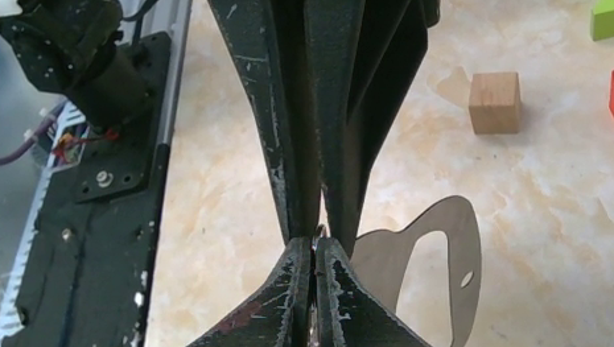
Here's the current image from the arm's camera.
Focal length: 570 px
Can you tell me which is farther away, point (317, 227) or point (461, 141)?
Point (461, 141)
Can you tell me which is farther away, point (284, 141) or point (56, 155)?
Point (56, 155)
Can you tell me which is farther away, point (65, 191) or point (258, 90)?
Point (65, 191)
Say the depth of point (560, 49).
40.9 centimetres
